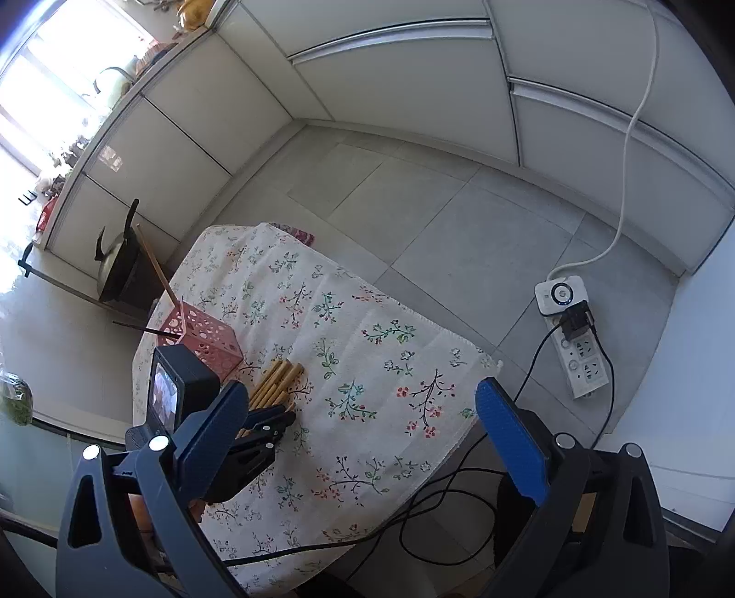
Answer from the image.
(1) need distance the surface at x=199, y=278 to the surface at x=383, y=151
Give it in cm. Answer in JSON.
Solution: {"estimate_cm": 69.2}
(2) how far away is the surface at x=199, y=278 from the camera in this shot
Give it in cm. Answer in JSON.
Solution: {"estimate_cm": 50.7}
(3) Which is the more distant of the surface at x=235, y=461 and the surface at x=163, y=333? Answer in JSON.
Solution: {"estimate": "surface at x=163, y=333"}
(4) What's the straight distance from the surface at x=163, y=333 over to the surface at x=235, y=461 in cm? Answer in JSON.
Solution: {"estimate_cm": 23.1}
(5) Could you check which is nearer to the camera, the surface at x=383, y=151 or the surface at x=430, y=273? Answer in JSON.
Solution: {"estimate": "surface at x=430, y=273"}
(6) For the log: distance between the surface at x=309, y=72 and the surface at x=397, y=223 in cm? Answer in JSON.
Solution: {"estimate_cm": 60.8}
